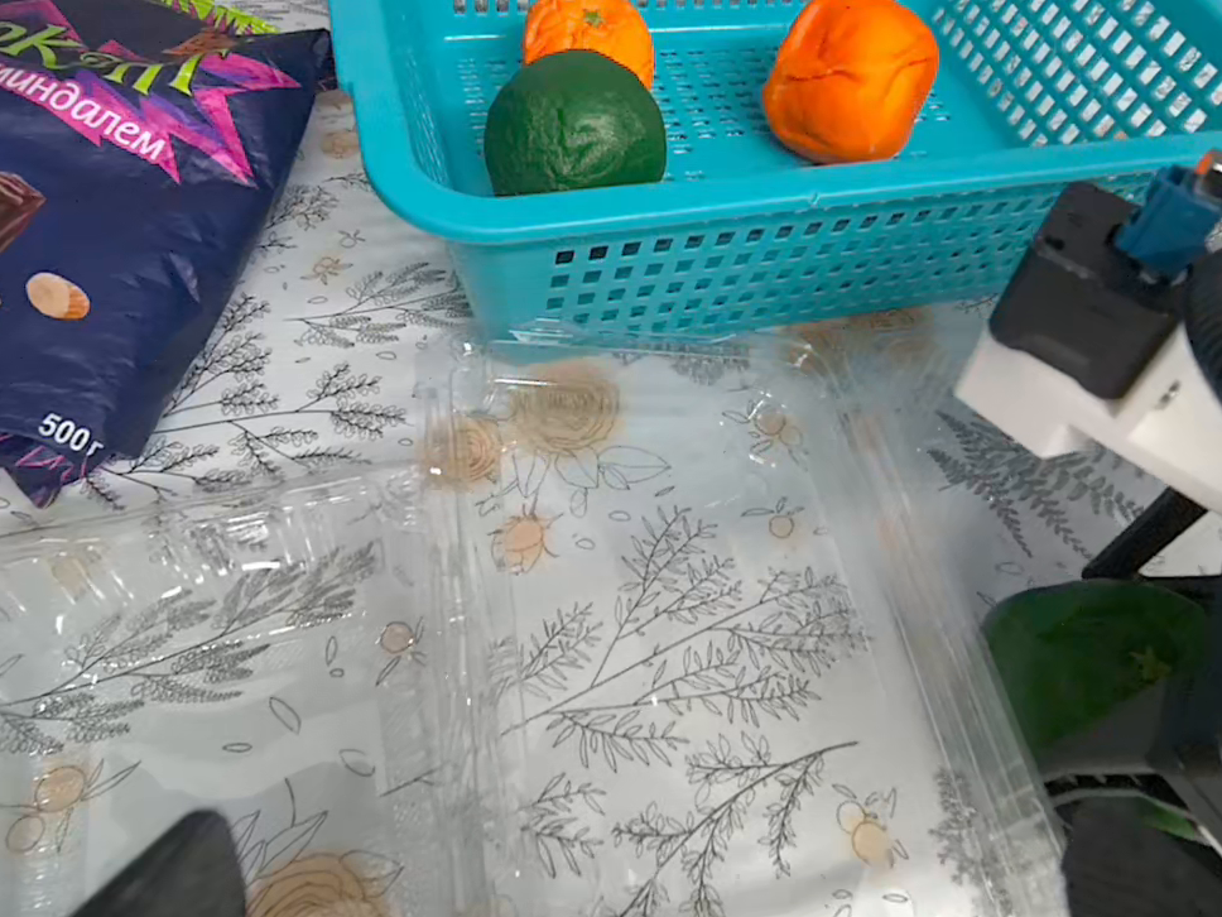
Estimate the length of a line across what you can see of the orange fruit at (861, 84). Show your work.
True span ~ 6.4 cm
Edges: (782, 47), (919, 111)
Span in pixels = sqrt((919 - 782)**2 + (111 - 47)**2) = 151 px
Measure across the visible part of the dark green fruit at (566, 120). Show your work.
True span ~ 6.5 cm
Edges: (485, 128), (659, 111)
Span in pixels = sqrt((659 - 485)**2 + (128 - 111)**2) = 175 px
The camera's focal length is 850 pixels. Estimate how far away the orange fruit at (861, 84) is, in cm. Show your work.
Depth = focal length * true span / span in pixels = 850 * 6.4 / 151 = 36.0 cm
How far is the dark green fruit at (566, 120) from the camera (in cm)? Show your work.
Depth = focal length * true span / span in pixels = 850 * 6.5 / 175 = 31.6 cm
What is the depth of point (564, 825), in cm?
23.4
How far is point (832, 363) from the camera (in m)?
0.35
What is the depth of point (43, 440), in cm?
24.0
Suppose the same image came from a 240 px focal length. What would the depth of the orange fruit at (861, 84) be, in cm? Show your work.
Depth = focal length * true span / span in pixels = 240 * 6.4 / 151 = 10.2 cm
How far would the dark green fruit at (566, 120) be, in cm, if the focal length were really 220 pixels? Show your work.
Depth = focal length * true span / span in pixels = 220 * 6.5 / 175 = 8.2 cm
